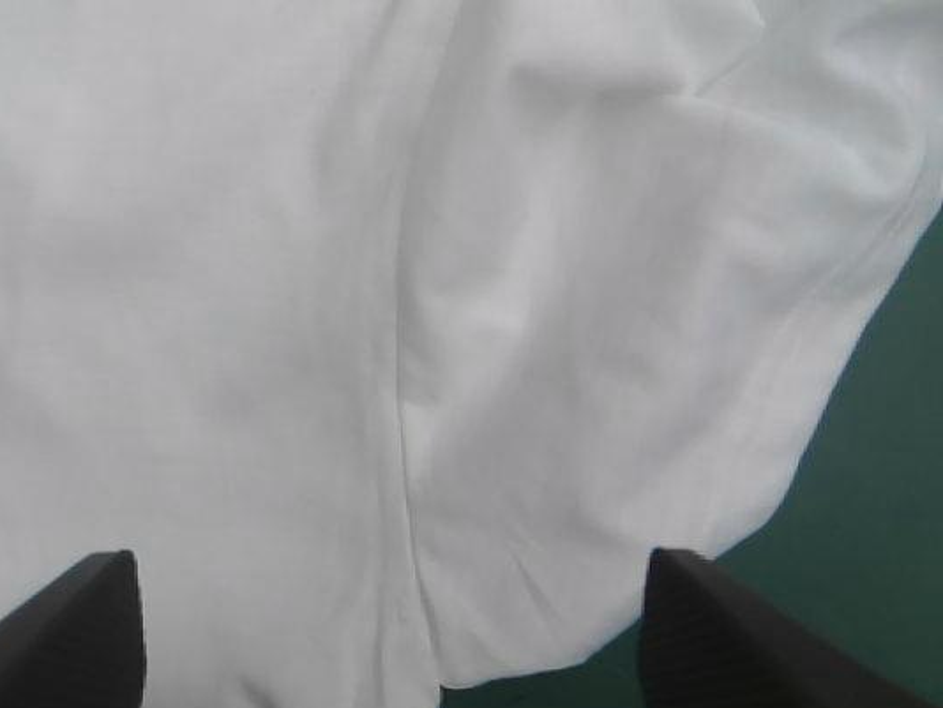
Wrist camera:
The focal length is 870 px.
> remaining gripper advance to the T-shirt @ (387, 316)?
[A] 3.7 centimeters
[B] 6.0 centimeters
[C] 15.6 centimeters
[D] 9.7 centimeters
D
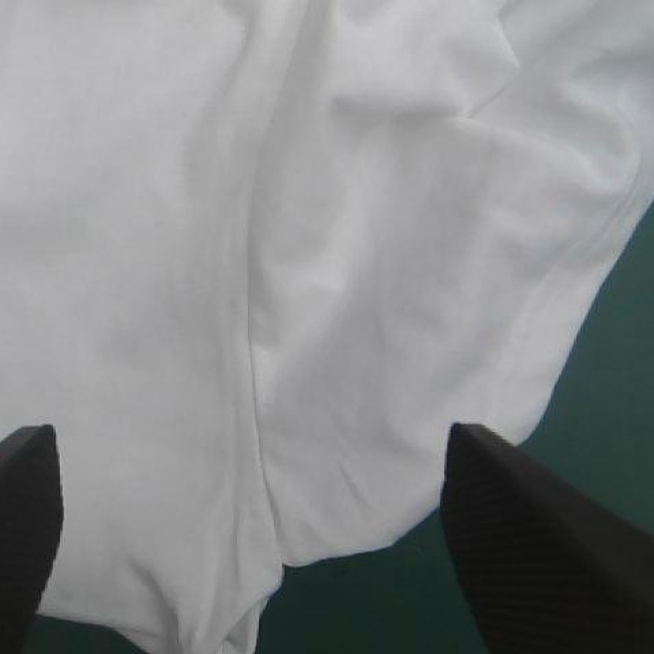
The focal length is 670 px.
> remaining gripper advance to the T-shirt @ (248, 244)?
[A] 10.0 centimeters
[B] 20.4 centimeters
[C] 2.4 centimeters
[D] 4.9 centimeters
A
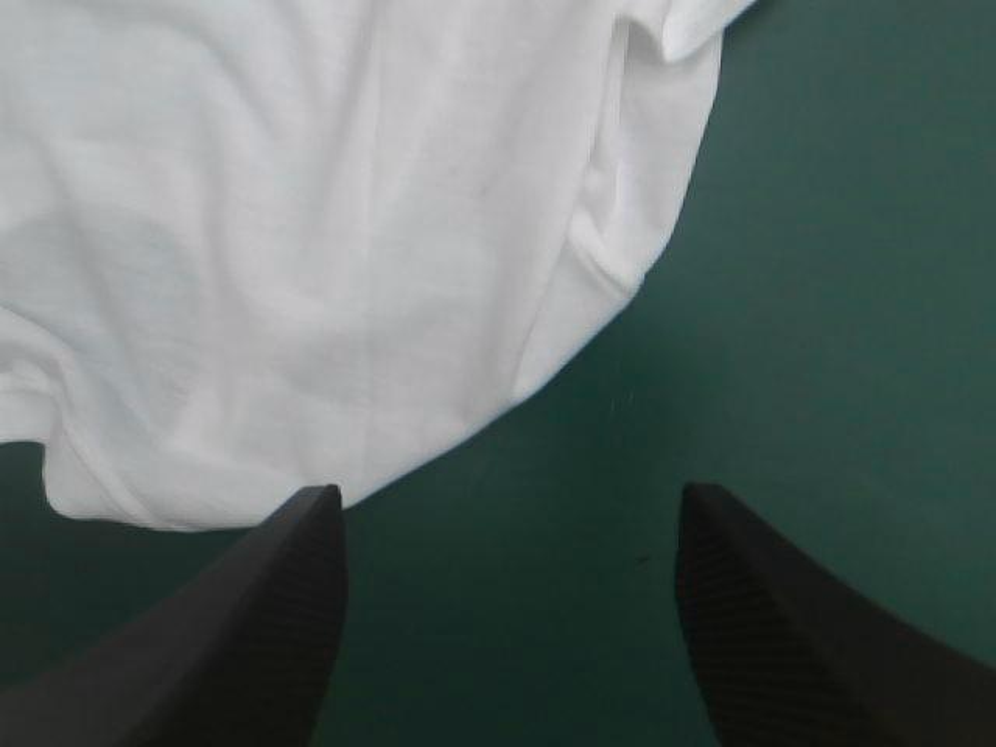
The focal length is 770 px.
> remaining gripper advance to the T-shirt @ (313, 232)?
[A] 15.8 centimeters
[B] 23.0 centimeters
A
